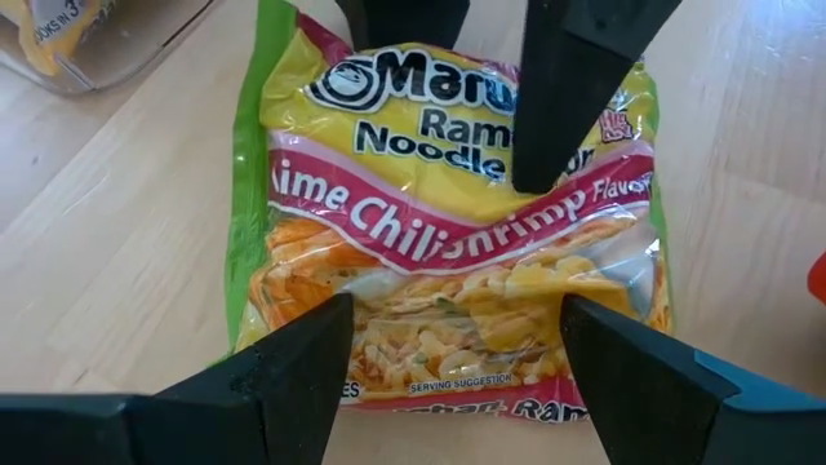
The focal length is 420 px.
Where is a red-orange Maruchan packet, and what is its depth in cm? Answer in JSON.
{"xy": [382, 215], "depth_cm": 10.9}
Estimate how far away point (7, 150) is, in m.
0.177
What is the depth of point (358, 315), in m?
0.112
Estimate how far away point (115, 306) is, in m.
0.148
